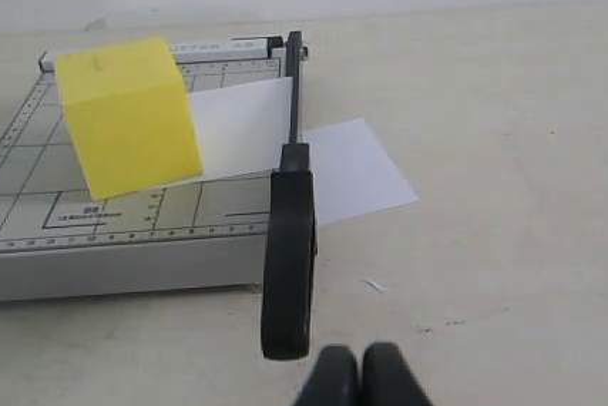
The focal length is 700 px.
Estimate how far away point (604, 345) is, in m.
0.335
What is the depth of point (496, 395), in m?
0.315
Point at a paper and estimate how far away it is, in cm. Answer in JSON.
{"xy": [356, 178], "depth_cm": 45.5}
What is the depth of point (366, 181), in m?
0.451
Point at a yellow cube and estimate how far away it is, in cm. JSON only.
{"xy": [123, 93], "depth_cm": 35.4}
